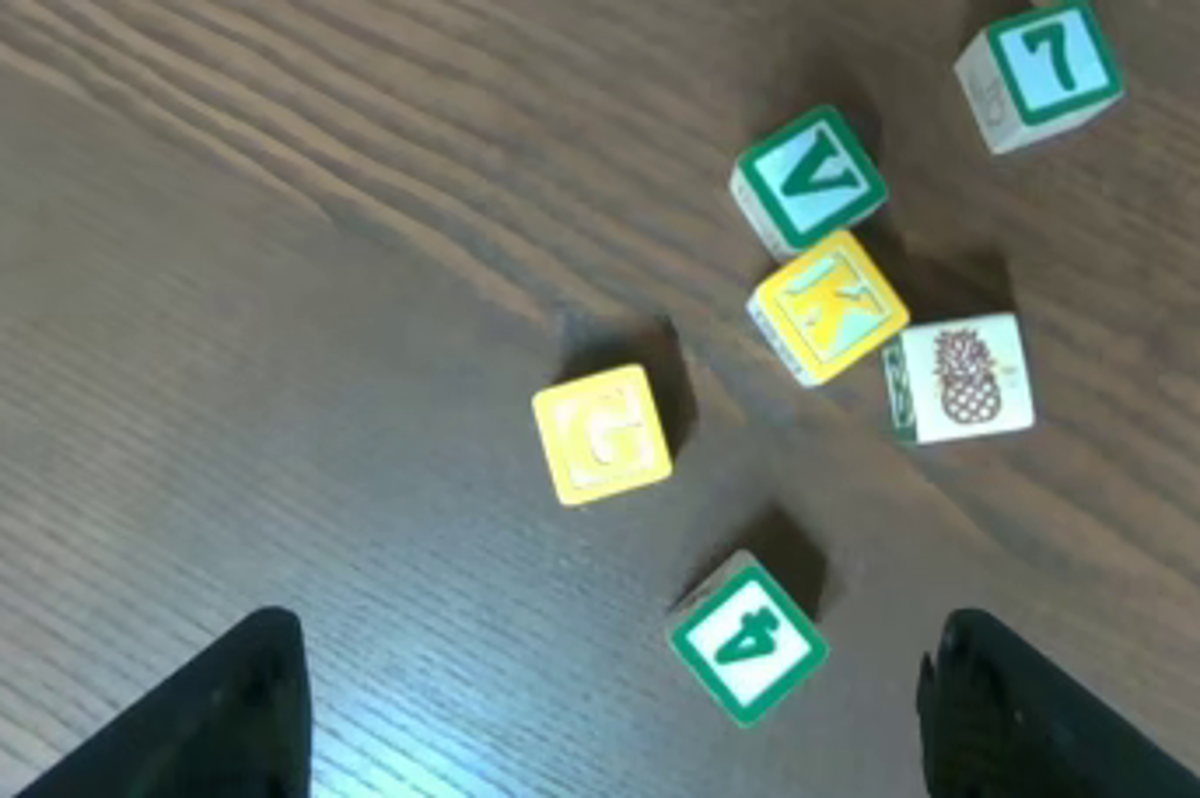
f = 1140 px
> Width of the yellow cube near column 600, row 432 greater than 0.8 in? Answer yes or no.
yes
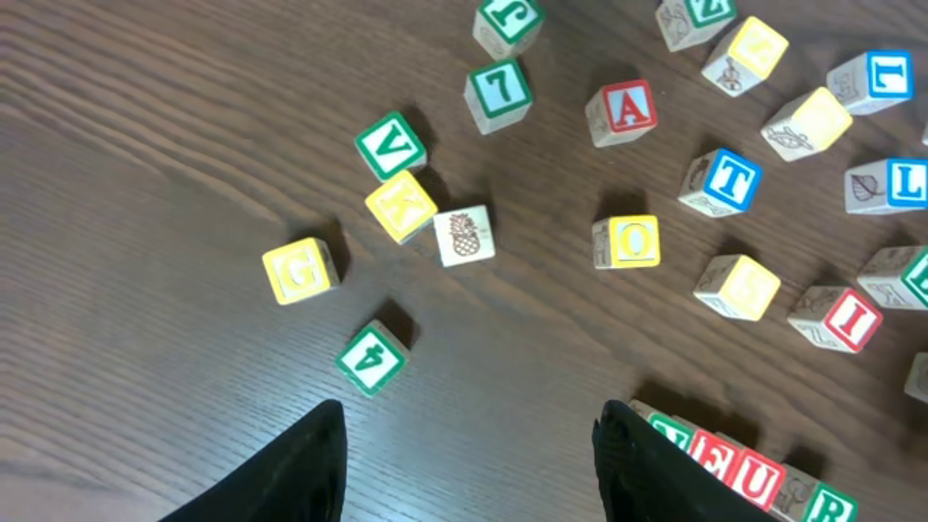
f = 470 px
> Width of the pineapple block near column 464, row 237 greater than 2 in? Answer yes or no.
no
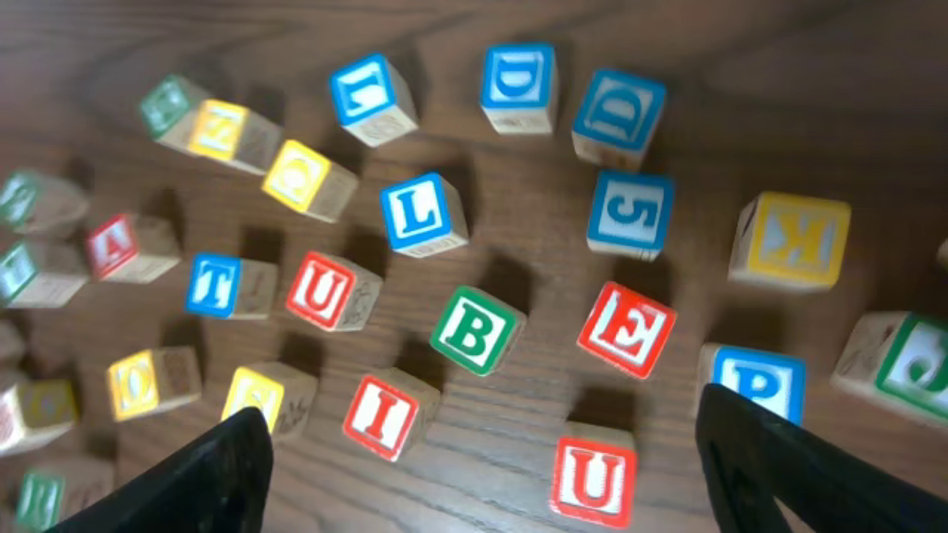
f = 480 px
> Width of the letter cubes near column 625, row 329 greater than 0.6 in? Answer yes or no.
yes
